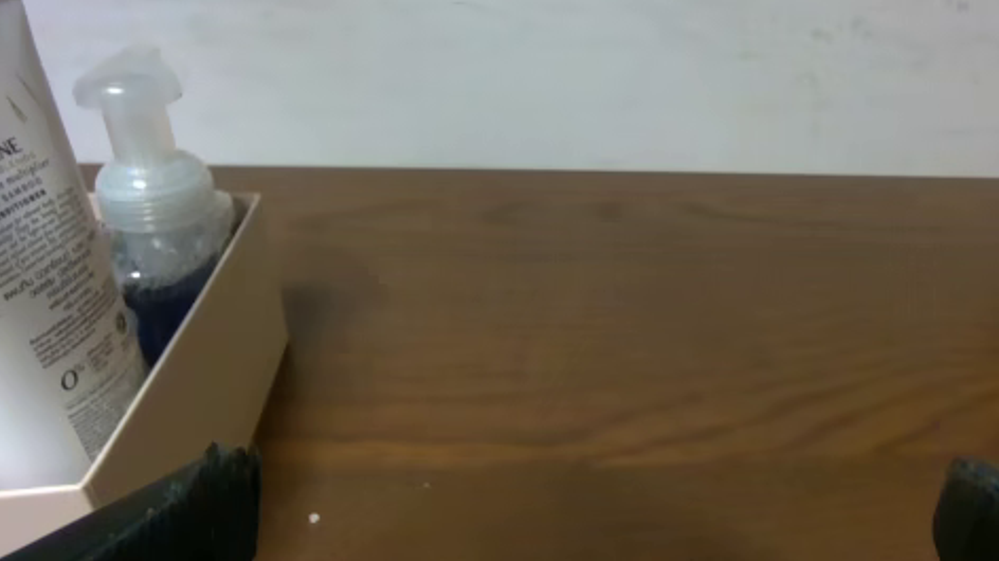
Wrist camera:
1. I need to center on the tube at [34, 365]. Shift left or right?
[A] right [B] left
[B] left
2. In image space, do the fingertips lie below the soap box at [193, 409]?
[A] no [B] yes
[B] yes
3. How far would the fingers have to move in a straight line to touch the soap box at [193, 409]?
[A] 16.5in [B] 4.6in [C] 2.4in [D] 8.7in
[D] 8.7in
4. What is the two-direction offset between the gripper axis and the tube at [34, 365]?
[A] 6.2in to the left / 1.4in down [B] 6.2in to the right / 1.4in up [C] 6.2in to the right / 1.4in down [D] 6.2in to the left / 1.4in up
[A] 6.2in to the left / 1.4in down
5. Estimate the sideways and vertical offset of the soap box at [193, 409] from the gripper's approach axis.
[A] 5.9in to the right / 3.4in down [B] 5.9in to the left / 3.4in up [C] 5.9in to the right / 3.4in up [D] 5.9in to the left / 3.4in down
[D] 5.9in to the left / 3.4in down
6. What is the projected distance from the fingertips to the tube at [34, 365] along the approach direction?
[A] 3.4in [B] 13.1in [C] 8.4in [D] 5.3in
[A] 3.4in
